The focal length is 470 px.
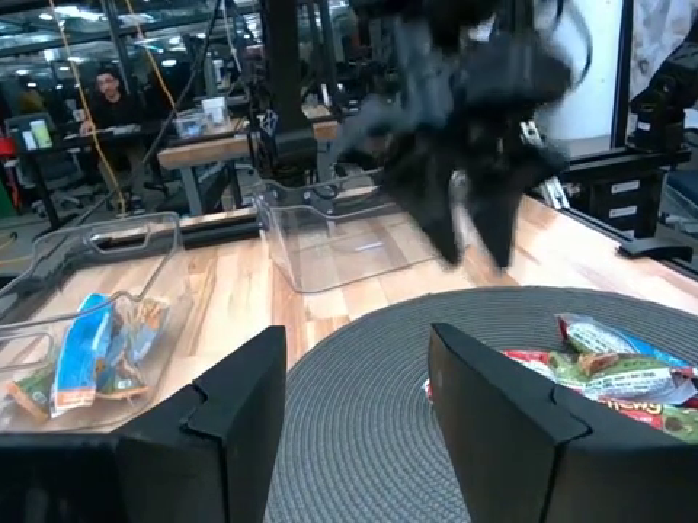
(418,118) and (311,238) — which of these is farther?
(311,238)

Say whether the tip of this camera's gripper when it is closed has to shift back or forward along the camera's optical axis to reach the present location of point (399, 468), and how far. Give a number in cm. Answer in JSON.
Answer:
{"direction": "forward", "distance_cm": 17.7}

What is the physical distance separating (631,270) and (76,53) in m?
3.853

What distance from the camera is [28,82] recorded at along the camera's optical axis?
11.134ft

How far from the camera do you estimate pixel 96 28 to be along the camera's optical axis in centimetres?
320.9

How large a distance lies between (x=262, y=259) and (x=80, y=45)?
3510mm

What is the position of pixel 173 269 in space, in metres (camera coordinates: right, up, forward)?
(-0.187, -0.009, 0.489)

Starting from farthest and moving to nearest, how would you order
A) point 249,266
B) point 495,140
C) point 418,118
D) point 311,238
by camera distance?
point 249,266, point 311,238, point 495,140, point 418,118

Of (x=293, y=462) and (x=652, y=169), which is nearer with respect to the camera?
(x=293, y=462)

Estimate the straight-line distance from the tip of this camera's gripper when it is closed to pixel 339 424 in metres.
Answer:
0.237

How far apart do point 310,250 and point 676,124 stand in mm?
615

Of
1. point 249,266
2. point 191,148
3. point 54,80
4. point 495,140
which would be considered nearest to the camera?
point 495,140

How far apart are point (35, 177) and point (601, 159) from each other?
12.037 ft

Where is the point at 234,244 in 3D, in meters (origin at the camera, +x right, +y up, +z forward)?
(-0.177, 0.026, 0.716)

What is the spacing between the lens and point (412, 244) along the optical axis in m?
0.549

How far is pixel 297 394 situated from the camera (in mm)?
364

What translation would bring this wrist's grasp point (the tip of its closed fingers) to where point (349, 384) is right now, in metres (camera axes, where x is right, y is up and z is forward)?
(-0.003, -0.077, 0.261)

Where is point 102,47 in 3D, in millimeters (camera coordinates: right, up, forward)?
(-1760, 1530, 3236)

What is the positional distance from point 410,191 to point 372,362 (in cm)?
15.3

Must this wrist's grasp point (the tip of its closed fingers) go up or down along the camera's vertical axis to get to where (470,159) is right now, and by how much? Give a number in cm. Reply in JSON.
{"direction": "up", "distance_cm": 9.4}

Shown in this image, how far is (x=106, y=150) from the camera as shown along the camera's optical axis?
10.469 ft

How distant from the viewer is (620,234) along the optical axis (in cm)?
58.1

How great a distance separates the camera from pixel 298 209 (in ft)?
1.578

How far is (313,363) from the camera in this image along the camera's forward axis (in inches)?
15.77

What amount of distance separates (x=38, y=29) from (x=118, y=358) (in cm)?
404.2

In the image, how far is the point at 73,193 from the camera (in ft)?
11.167

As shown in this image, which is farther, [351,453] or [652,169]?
[652,169]
